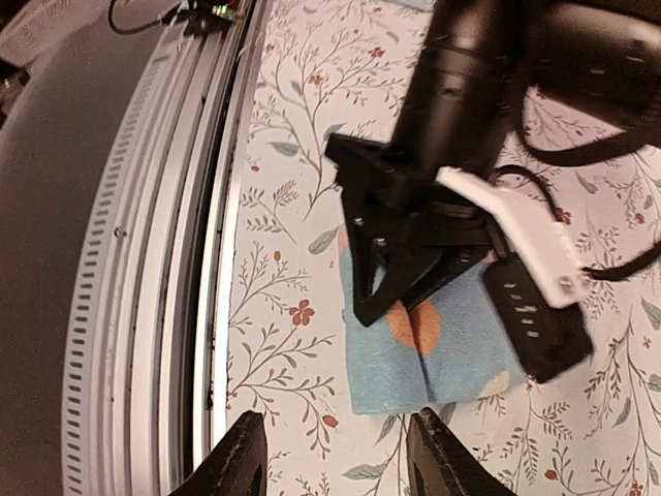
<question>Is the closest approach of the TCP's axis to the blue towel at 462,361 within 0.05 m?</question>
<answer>No.</answer>
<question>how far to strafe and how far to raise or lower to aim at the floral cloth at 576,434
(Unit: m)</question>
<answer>0.177 m right and 0.118 m down, roughly.</answer>
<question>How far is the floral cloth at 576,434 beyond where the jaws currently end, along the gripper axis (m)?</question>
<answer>Roughly 0.049 m.</answer>
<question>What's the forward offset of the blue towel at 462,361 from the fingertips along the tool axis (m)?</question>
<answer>Approx. 0.093 m.</answer>
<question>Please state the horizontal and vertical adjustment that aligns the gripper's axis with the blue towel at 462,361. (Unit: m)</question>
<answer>It's 0.082 m right and 0.067 m down in the gripper's frame.</answer>
